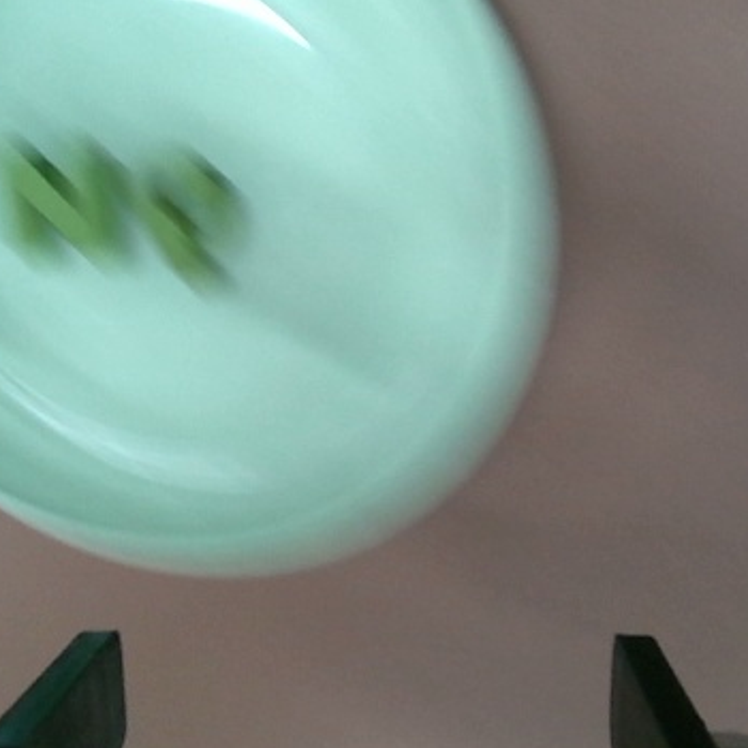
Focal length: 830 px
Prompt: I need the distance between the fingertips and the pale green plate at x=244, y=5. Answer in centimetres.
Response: 16.1 cm

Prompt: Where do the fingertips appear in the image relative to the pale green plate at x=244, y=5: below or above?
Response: below

